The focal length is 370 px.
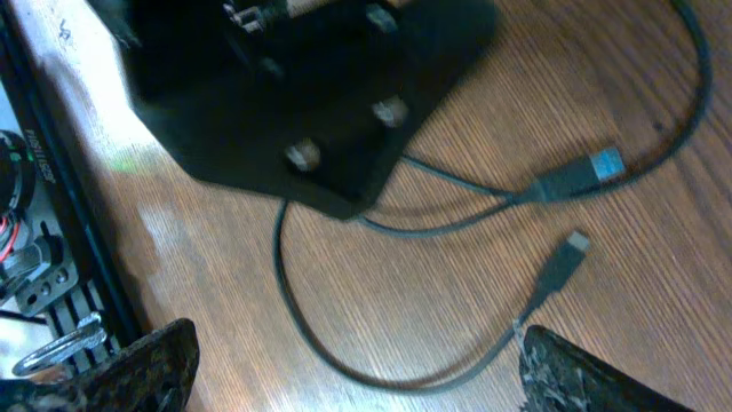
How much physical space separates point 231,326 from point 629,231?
0.762ft

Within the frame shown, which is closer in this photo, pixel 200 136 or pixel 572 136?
pixel 200 136

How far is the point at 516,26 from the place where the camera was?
185 mm

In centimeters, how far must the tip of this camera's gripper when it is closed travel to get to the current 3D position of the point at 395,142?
5.3

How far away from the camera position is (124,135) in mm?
276

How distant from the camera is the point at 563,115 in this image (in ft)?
0.585

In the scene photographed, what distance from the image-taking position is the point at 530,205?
18.3 cm

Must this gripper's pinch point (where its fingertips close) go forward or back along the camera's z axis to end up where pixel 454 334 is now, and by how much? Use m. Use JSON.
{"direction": "forward", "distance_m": 0.101}

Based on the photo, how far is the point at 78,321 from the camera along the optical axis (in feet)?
0.879

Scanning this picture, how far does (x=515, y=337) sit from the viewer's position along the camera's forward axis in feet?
0.610

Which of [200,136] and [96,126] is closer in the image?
[200,136]

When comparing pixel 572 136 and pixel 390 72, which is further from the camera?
pixel 572 136

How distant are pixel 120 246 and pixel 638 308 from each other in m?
0.328

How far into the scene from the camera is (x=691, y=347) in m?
0.162

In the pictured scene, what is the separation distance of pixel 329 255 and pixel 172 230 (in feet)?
0.402

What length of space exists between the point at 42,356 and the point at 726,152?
408 mm

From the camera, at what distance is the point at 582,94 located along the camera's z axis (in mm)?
176

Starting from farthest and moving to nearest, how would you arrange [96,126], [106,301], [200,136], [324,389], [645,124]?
[96,126]
[106,301]
[324,389]
[645,124]
[200,136]

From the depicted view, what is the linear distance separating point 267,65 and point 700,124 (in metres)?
0.190

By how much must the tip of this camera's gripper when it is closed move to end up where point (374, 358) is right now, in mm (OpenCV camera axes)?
(7, 53, 116)

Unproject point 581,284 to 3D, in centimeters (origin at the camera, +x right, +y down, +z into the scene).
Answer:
(10.5, 3.8, 17.6)

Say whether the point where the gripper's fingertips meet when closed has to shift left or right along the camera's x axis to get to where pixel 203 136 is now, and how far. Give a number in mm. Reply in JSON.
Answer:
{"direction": "left", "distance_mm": 27}

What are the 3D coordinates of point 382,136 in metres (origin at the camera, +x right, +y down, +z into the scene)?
(0.005, -0.018, 0.099)

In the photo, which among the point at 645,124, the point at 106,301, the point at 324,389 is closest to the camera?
the point at 645,124

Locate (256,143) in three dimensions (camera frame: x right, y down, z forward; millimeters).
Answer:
(-19, -11, 66)

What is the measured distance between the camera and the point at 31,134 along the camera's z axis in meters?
0.280

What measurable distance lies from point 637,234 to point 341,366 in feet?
0.552
